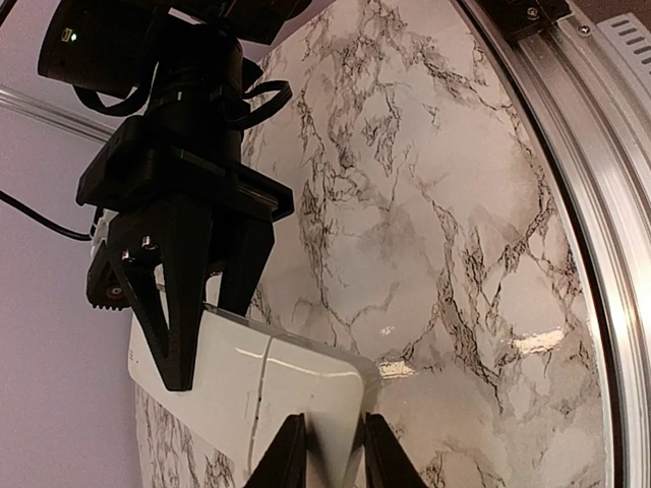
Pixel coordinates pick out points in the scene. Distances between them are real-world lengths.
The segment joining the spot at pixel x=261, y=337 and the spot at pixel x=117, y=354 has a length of 64.1 centimetres.
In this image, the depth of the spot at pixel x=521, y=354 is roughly 18.5 centimetres.
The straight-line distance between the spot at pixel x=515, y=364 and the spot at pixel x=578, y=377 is 4.2 centimetres.
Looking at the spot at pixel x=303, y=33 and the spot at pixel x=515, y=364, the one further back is the spot at pixel x=303, y=33.
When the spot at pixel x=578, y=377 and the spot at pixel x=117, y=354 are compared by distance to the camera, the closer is the spot at pixel x=578, y=377.
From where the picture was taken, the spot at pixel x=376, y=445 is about 7.3 centimetres away.
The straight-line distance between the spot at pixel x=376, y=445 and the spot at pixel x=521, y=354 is 15.6 centimetres.
